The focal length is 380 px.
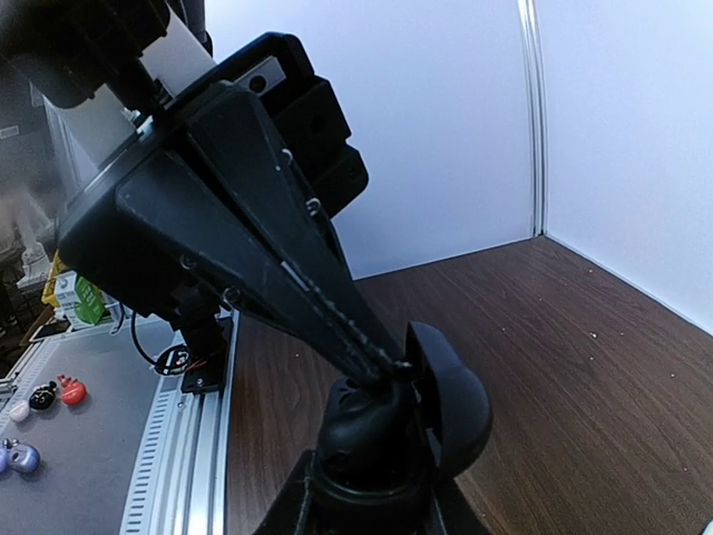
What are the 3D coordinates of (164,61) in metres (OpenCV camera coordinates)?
(-0.061, -0.063, 0.095)

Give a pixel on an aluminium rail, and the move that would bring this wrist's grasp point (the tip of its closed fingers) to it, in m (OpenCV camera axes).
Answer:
[179,447], offset (-0.231, 0.175, 0.308)

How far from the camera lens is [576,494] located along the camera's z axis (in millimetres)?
277

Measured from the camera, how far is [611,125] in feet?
1.866

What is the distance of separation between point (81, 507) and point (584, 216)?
3.271ft

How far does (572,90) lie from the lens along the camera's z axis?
64.4 cm

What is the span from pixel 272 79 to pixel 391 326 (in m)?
0.515

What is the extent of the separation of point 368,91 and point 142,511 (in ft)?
2.490

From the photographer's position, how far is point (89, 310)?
70.7cm

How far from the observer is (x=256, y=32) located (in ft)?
1.927

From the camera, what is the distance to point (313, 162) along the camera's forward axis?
13.5 cm

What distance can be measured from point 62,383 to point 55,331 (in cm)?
29.8

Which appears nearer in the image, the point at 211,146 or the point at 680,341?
the point at 211,146

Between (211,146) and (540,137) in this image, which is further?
(540,137)

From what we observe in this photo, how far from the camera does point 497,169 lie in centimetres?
80.8

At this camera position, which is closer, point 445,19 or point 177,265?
point 177,265

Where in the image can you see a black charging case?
(384,440)

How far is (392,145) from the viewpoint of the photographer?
73.4 centimetres

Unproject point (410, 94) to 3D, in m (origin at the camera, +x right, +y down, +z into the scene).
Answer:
(0.097, -0.342, 0.700)
